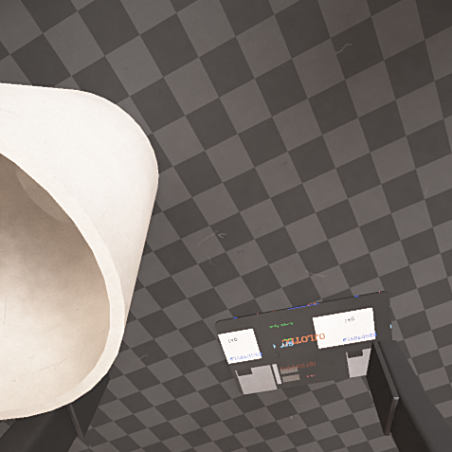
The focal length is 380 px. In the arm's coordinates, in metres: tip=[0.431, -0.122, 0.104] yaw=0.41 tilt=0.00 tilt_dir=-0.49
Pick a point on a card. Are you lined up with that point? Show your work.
Card: pixel (305, 342)
Where the gripper would land: (241, 308)
Gap right in the image ≈ 0.033 m
Gap up in the image ≈ -0.022 m
Image right, in the arm's axes = (cos(yaw), sin(yaw)) = (cos(0.41), sin(0.41)) = (0.917, 0.399)
Image up, in the arm's axes = (-sin(yaw), cos(yaw)) = (-0.399, 0.917)
Move = gap right × image right + gap up × image up = 0.033 × (0.917, 0.399) + (-0.022) × (-0.399, 0.917) = (0.039, -0.007) m
Goal = tip + move = (0.431, -0.122) + (0.039, -0.007) = (0.470, -0.129) m
Distance to move = √(0.039² + (-0.007)²) = 0.040 m
Lined up (within 0.02 m)? 0.040 ≥ 0.02, so no
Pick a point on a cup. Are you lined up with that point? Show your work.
Cup: pixel (52, 251)
Where the gripper would land: (241, 308)
Gap right in the image ≈ -0.069 m
Gap up in the image ≈ 0.044 m
Image right, in the arm's axes = (cos(yaw), sin(yaw)) = (cos(0.41), sin(0.41)) = (0.917, 0.399)
Image up, in the arm's axes = (-sin(yaw), cos(yaw)) = (-0.399, 0.917)
Move = gap right × image right + gap up × image up = -0.069 × (0.917, 0.399) + 0.044 × (-0.399, 0.917) = (-0.081, 0.013) m
Goal = tip + move = (0.431, -0.122) + (-0.081, 0.013) = (0.350, -0.109) m
Distance to move = √((-0.081)² + 0.013²) = 0.082 m
Lined up (within 0.02 m)? 0.082 ≥ 0.02, so no
